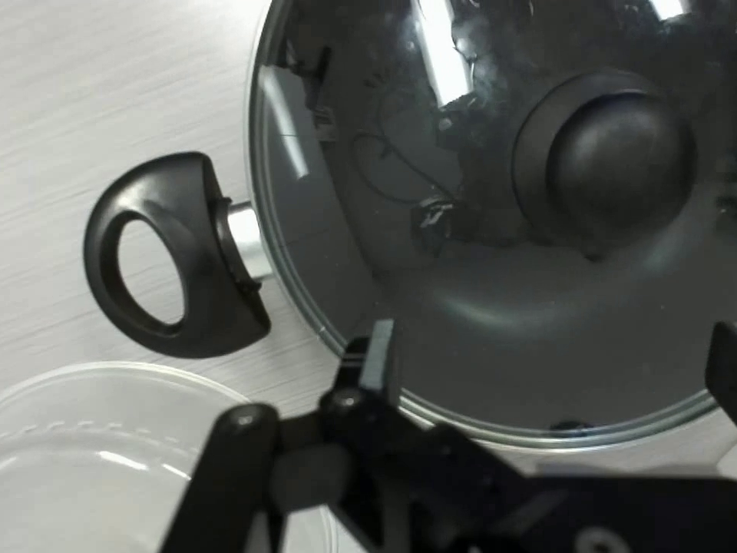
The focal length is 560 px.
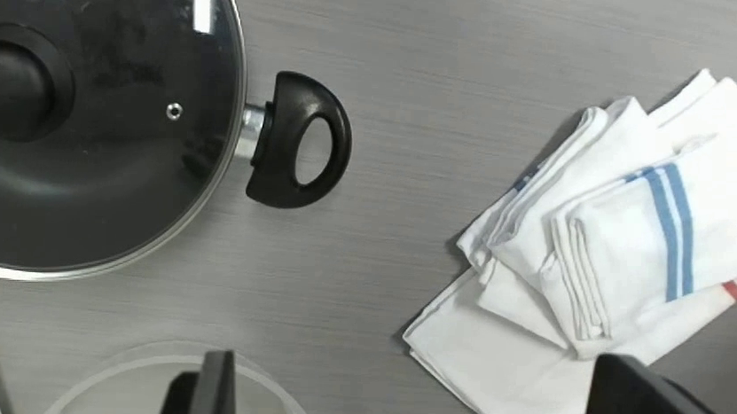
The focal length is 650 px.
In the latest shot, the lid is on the left.
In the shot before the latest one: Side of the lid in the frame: right.
